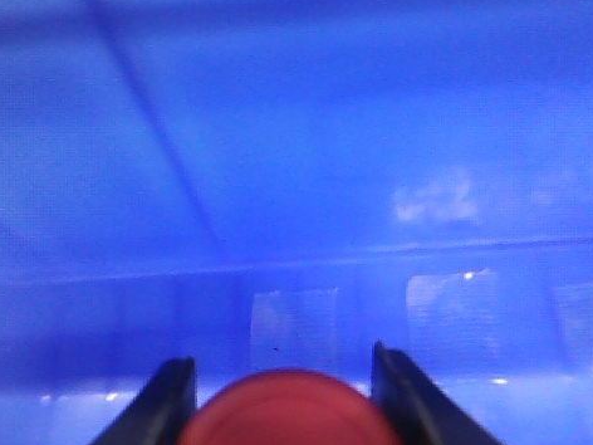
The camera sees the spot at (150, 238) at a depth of 0.19 metres.
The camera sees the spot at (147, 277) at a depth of 0.22 metres.
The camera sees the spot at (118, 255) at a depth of 0.20 metres.
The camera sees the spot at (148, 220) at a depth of 0.18 metres.
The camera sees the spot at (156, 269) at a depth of 0.21 metres.
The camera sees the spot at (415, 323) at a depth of 0.21 metres.
